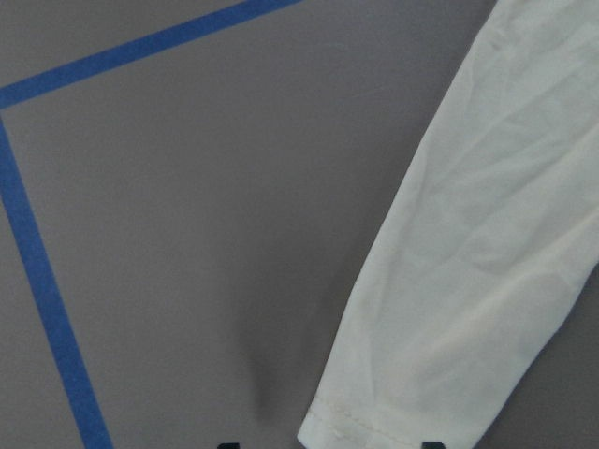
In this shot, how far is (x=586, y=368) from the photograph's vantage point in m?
0.184

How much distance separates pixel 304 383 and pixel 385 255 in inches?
2.46

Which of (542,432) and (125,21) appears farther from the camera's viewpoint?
(125,21)

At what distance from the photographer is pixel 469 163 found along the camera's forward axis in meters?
0.194

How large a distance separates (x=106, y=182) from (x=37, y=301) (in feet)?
0.184

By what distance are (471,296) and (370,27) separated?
0.435 ft

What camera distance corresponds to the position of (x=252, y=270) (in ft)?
0.605

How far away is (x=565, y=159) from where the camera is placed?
196 millimetres

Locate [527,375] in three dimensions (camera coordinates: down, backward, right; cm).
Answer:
(6.3, -18.3, 9.6)

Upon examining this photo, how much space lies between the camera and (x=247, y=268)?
0.605 feet

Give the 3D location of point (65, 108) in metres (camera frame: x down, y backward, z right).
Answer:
(-0.053, -0.193, -0.104)

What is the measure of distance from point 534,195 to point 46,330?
215 millimetres

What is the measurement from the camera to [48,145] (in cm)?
19.0

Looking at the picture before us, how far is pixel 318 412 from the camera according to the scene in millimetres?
170

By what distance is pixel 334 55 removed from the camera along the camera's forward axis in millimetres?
204

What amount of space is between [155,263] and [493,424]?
155 mm

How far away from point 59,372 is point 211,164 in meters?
0.105

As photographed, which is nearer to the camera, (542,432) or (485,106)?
(542,432)

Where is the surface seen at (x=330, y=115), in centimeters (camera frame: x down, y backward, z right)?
(-5.1, -19.9, 1.4)

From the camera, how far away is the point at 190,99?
0.197 metres
